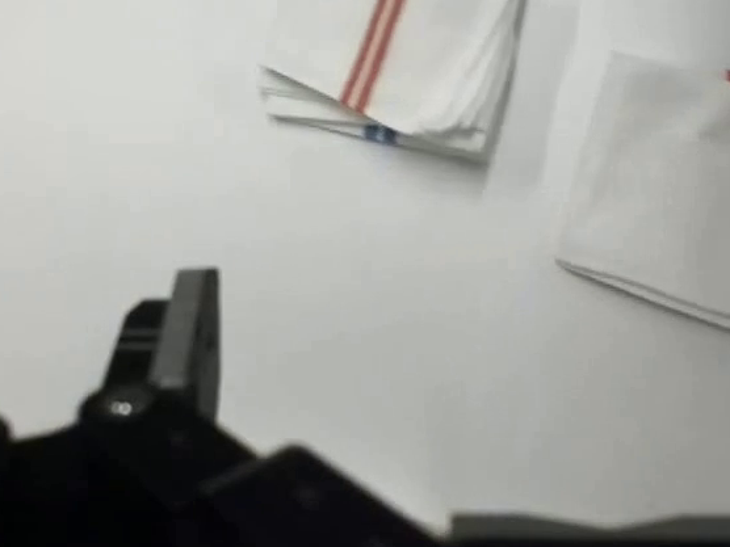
range the spot at pixel (196,521) to the white table at (88,117) = 27.6 inches.
distance camera to the spot at pixel (305,57) = 26.7 inches.
the white table at (88,117) depth (from camera) = 29.5 inches.
depth to the spot at pixel (293,249) = 28.1 inches.
